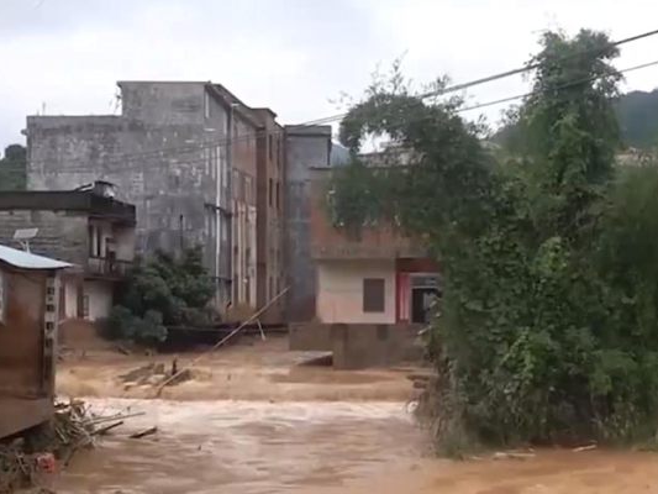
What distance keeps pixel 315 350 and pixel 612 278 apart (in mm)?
16396

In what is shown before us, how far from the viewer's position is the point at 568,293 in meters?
18.4

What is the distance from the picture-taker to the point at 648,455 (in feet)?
57.3

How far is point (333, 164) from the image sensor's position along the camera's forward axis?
20.2 metres

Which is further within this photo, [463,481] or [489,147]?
[489,147]

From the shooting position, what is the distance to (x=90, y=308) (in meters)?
40.2

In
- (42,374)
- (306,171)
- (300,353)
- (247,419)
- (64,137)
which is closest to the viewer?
(42,374)

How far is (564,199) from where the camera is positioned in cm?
1870

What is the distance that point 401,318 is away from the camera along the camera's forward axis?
38607 millimetres

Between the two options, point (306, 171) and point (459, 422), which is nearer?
point (459, 422)

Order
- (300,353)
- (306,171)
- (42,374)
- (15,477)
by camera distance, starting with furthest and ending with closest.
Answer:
(306,171) > (300,353) > (42,374) > (15,477)

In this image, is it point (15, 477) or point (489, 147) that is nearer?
point (15, 477)

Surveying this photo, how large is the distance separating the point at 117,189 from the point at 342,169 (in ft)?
89.0

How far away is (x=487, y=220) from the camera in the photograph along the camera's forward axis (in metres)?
19.1

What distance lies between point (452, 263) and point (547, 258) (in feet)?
5.11

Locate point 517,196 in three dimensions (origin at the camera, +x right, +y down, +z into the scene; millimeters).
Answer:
(2951, -781, 19037)

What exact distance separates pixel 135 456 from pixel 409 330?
15309mm

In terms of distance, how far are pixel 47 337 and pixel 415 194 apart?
240 inches

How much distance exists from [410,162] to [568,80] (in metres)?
2.74

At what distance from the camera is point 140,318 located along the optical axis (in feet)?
133

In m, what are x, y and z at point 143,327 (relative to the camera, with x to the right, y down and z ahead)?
(-6.09, 2.66, 39.87)

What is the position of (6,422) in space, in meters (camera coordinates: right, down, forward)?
(-4.23, 2.31, 15.88)

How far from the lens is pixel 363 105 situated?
1915 centimetres
